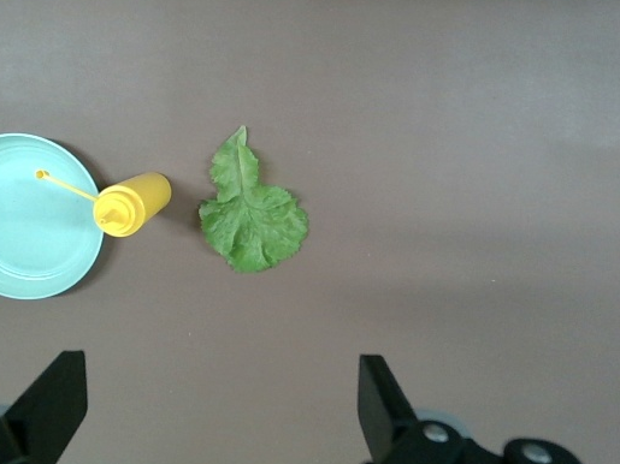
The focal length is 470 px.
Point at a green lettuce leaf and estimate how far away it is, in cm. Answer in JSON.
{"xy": [255, 224], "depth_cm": 55.5}
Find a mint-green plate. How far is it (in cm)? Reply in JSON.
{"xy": [22, 236], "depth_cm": 56.3}
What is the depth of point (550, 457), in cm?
9.3
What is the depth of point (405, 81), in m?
0.537
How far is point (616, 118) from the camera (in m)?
0.538
